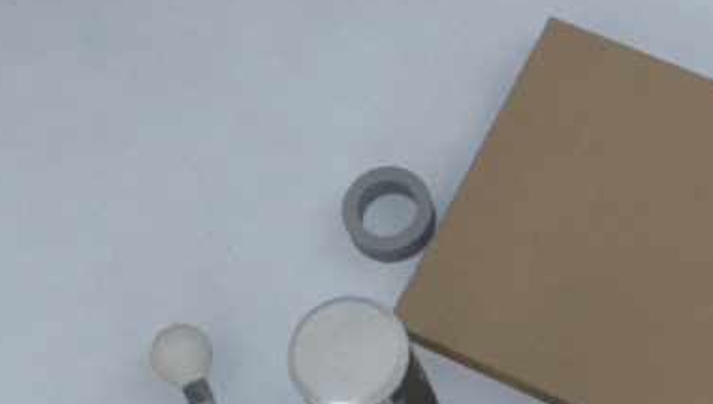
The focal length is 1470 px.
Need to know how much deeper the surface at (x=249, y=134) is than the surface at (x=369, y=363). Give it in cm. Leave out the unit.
20.4

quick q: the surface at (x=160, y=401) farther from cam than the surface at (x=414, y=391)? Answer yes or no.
yes

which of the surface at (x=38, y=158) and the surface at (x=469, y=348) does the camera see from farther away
surface at (x=38, y=158)

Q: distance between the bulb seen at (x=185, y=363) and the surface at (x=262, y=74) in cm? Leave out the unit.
18.2

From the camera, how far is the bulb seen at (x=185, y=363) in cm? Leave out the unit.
75.7

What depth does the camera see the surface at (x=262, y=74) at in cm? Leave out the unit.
84.5

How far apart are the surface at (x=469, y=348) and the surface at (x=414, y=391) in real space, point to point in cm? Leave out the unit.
8.6

